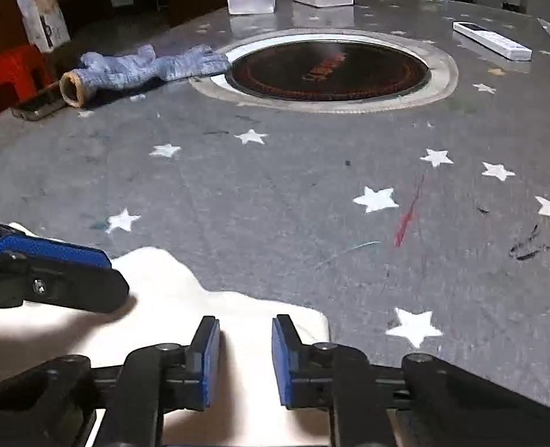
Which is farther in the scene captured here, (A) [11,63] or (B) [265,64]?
(A) [11,63]

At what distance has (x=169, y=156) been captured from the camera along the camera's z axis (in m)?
0.316

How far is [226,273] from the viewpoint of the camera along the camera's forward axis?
21.6 centimetres

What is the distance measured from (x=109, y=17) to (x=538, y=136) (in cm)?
509.7

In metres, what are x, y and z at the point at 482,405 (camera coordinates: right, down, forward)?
(0.038, 0.032, 0.066)

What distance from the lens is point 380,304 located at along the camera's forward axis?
19.5 centimetres

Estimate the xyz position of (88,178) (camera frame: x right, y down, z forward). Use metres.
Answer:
(-0.139, -0.034, 0.301)

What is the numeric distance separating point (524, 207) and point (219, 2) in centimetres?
404.5

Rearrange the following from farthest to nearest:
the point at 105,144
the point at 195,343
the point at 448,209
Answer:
the point at 105,144 → the point at 448,209 → the point at 195,343

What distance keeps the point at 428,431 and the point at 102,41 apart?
412.5cm

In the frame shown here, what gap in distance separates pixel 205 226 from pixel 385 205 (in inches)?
4.23

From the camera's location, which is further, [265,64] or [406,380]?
[265,64]

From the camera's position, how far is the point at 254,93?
16.32 inches

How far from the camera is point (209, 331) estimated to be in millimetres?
119

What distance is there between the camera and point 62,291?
5.68 inches

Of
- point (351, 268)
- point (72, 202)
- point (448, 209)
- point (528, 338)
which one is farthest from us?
point (72, 202)

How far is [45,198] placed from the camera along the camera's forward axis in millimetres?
285

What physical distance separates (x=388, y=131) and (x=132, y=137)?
0.695 ft

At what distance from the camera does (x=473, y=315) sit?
0.184m

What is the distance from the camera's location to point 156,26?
12.147ft

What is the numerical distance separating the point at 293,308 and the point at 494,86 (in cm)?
37.1

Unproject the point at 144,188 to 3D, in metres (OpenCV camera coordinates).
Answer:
(-0.089, -0.024, 0.285)

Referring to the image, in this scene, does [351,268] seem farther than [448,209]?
No
